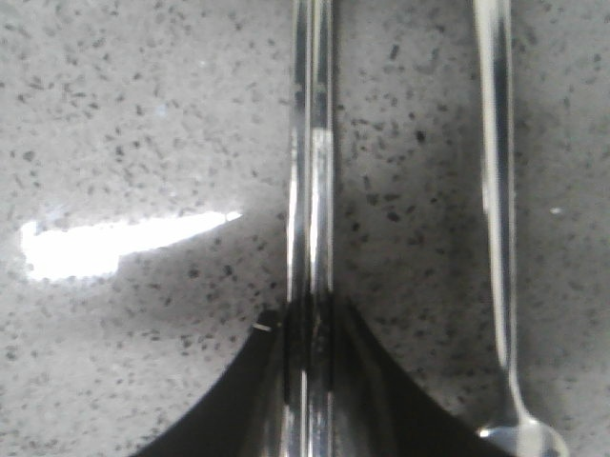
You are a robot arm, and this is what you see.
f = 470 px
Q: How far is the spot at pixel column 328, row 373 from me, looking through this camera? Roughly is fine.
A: Approximately 12 cm
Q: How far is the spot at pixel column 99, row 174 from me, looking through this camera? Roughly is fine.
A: Approximately 11 cm
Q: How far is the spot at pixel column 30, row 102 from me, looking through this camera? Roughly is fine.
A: Approximately 11 cm
